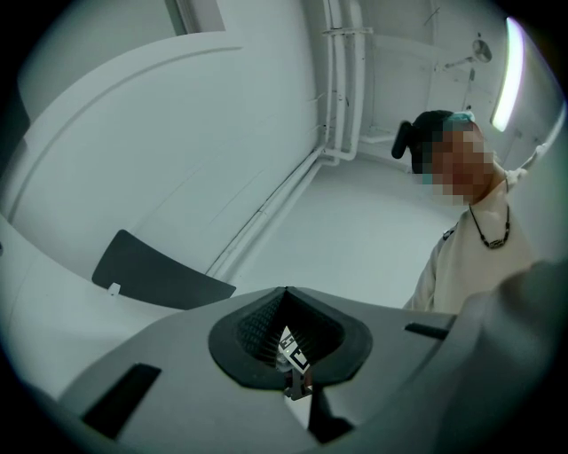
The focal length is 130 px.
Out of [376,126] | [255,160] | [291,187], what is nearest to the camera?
[255,160]

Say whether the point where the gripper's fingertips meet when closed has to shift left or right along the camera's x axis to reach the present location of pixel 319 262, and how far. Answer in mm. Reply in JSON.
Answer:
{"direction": "right", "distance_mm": 274}

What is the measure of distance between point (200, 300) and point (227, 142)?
0.885m

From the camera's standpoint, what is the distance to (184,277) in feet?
1.654

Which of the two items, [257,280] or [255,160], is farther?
[257,280]

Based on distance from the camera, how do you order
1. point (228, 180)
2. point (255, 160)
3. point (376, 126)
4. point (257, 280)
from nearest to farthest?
point (228, 180), point (255, 160), point (257, 280), point (376, 126)

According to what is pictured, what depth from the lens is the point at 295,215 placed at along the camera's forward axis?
4.506ft

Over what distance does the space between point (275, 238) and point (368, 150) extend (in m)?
1.847

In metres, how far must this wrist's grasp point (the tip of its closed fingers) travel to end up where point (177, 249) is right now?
0.715

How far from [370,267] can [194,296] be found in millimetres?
1255

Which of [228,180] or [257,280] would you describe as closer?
[228,180]

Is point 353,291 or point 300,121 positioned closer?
point 353,291

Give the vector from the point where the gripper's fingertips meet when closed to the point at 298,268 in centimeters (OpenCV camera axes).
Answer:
(10.4, 32.2, 94.5)

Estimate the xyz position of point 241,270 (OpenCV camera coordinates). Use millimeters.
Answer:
(-337, 379, 979)

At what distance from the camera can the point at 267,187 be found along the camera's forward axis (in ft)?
3.446

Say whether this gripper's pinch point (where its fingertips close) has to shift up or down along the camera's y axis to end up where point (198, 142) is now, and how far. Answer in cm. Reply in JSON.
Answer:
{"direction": "up", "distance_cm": 40.9}

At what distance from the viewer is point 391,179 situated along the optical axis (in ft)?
4.999

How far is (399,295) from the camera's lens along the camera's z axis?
2.567 feet

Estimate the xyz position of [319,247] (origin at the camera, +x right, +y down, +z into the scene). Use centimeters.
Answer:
(29.8, 22.2, 113.6)

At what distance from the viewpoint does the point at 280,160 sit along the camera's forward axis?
1.069m

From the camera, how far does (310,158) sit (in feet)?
4.750

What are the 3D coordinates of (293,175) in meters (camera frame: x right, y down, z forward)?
(0.082, -0.469, 1.270)

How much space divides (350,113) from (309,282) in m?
1.921

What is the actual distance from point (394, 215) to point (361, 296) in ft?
3.081

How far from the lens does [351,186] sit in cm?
152.7

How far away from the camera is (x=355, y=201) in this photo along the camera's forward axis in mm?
1380

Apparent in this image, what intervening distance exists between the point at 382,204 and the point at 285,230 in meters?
1.131
